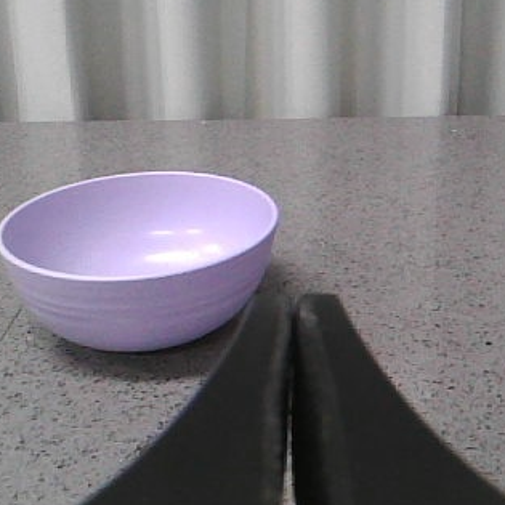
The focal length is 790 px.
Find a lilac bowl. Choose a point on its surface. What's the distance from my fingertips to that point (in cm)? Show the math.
Where the fingertips would meet: at (294, 352), depth ≈ 12.0 cm
Lilac bowl: at (124, 260), depth ≈ 44.0 cm
Forward = object depth - fingertip depth = 44.0 - 12.0 = 32.0 cm
Right of the fingertips ≈ -9.4 cm
Down from the fingertips ≈ 2.9 cm
Straight-line distance = √(forward² + right² + down²) = √(32.0² + (-9.4)² + 2.9²) = 33.5 cm
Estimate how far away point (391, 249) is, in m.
0.494
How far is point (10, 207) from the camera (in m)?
0.570
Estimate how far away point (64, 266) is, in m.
0.422
